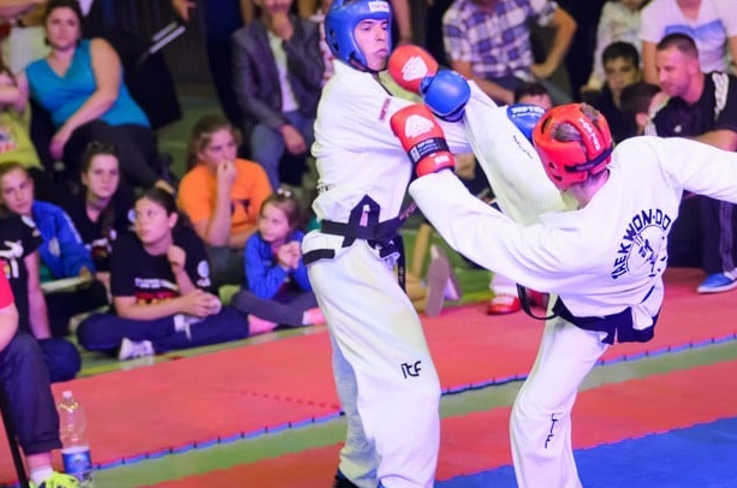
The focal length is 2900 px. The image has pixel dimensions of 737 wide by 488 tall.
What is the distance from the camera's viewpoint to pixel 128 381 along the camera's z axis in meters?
13.6

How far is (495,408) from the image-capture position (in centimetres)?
1190

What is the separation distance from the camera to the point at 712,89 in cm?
1546

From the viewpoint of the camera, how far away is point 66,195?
16.0m

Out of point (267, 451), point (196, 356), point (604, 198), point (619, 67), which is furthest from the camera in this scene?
point (619, 67)

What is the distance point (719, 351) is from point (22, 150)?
4971 millimetres

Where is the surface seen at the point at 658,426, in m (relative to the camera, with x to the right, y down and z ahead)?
(1.10, 0.69, 11.00)

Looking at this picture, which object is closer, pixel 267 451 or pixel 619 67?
pixel 267 451

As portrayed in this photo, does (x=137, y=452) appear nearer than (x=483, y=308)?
Yes

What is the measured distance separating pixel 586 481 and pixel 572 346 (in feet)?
5.34

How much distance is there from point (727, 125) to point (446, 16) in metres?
2.82

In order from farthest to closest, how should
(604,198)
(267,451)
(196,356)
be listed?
1. (196,356)
2. (267,451)
3. (604,198)

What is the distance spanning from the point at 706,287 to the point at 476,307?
47.8 inches

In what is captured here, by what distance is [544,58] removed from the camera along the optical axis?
19.0 m

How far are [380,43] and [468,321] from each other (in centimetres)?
580

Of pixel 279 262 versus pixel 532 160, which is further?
pixel 279 262

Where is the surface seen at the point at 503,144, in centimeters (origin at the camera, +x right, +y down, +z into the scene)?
(40, -30, 871)

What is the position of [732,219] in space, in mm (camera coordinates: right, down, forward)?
(1887, -128, 15063)

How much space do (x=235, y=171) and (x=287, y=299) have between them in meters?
0.84

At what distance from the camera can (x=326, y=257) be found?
29.9ft

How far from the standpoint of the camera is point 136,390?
13262 millimetres

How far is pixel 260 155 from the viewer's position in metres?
17.0

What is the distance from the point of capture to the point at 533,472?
821 cm
